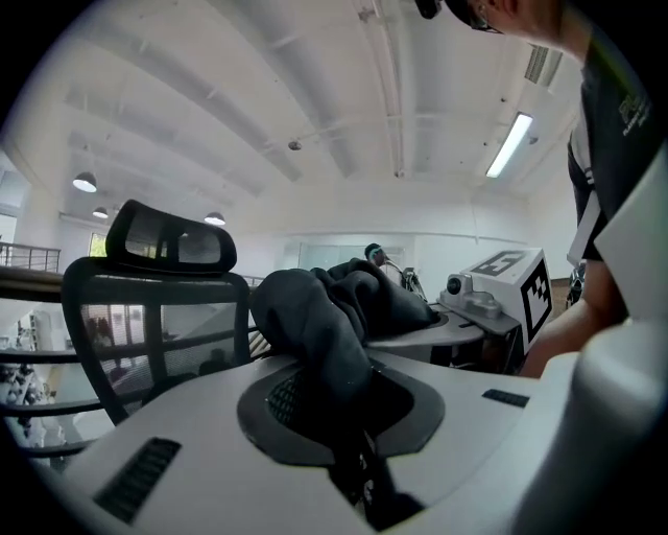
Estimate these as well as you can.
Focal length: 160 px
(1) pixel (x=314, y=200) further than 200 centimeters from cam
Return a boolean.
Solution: True
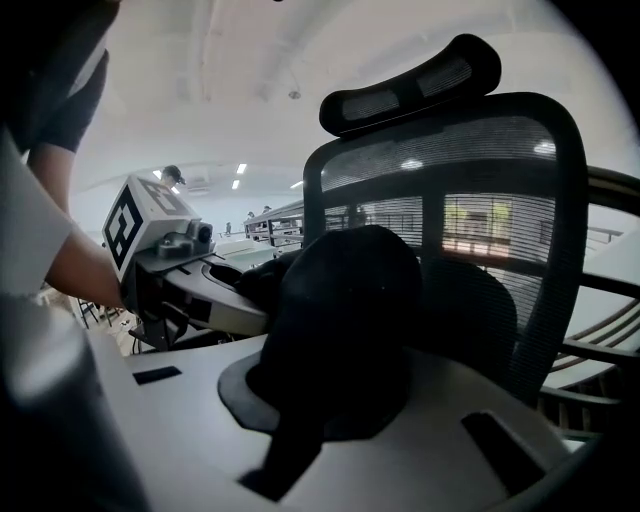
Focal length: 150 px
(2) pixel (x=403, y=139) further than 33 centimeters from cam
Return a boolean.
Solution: False
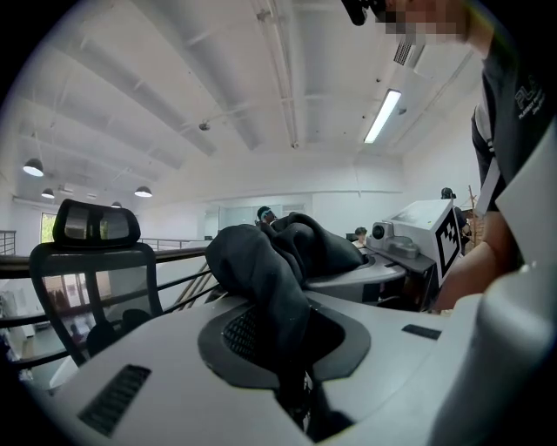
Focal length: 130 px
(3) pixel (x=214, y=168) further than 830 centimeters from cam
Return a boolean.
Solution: False
